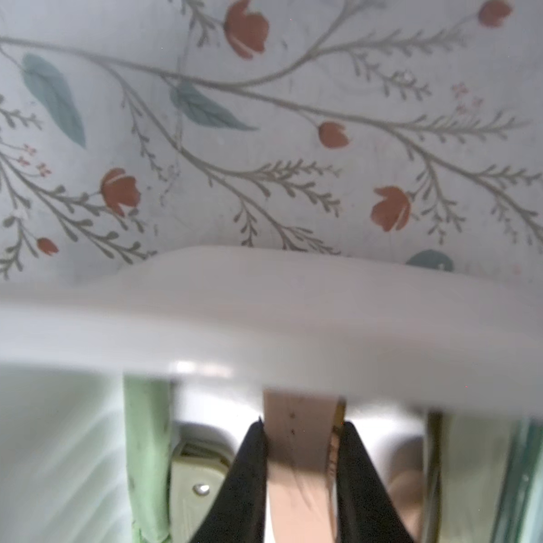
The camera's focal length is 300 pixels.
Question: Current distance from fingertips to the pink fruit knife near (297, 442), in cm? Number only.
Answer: 1.2

